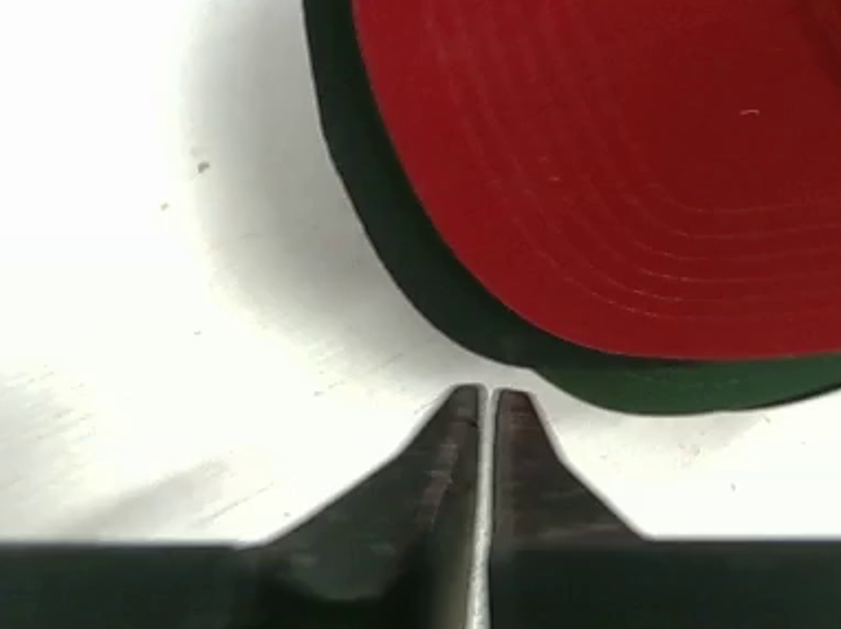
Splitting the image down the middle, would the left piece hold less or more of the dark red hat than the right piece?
Less
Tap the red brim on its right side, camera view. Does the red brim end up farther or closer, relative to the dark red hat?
Farther
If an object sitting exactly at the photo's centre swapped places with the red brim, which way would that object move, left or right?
Right
